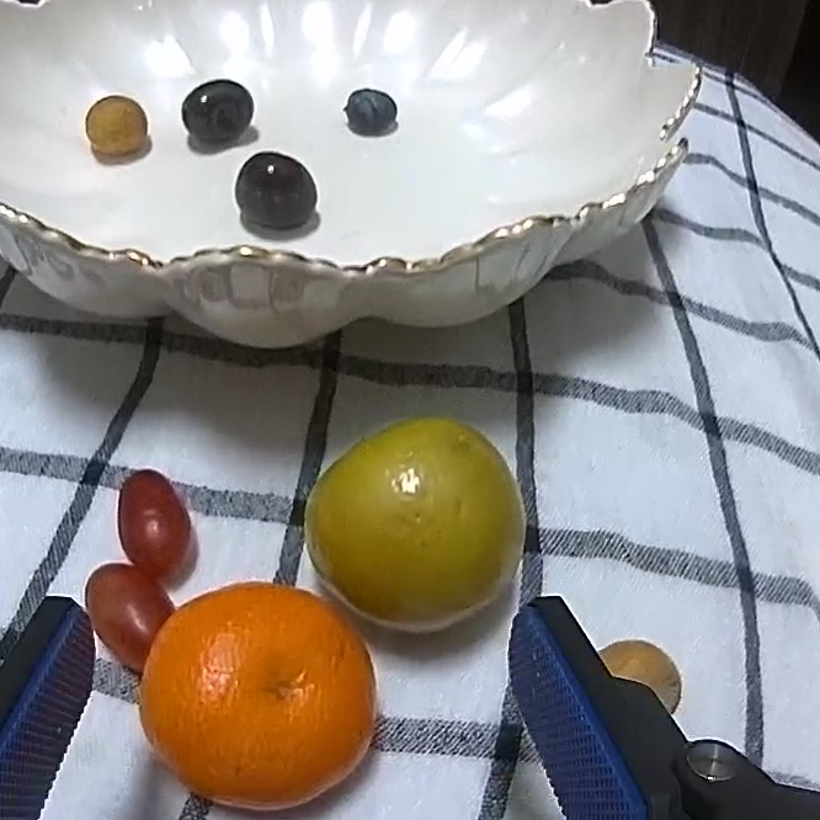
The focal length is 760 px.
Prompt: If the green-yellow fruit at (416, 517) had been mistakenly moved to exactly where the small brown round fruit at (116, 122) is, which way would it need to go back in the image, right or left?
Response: right

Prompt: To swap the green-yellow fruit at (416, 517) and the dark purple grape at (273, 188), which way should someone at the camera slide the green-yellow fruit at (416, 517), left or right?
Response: left

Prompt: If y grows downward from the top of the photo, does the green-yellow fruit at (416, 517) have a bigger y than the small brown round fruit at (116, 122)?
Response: yes

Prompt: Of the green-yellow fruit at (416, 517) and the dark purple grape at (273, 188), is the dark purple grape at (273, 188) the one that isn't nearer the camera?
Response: yes

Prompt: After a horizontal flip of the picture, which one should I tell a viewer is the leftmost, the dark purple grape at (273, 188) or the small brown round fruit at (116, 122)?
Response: the dark purple grape

